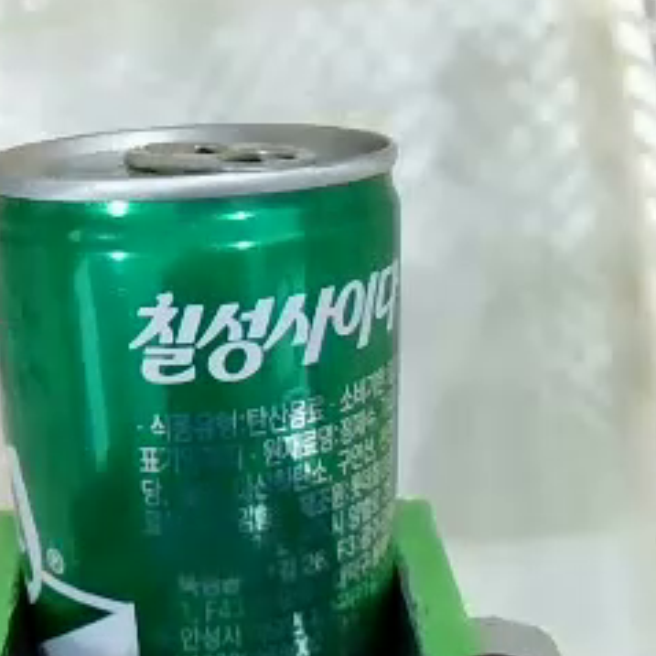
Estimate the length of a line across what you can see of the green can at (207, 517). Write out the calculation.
Real span ≈ 4.6 cm
Edge pixels: (21, 524), (394, 511)
Span in the image = √((394 − 21)² + (524 − 511)²) = 373 px
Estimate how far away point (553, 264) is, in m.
0.256
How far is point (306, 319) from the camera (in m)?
0.105
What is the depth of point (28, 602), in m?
0.124
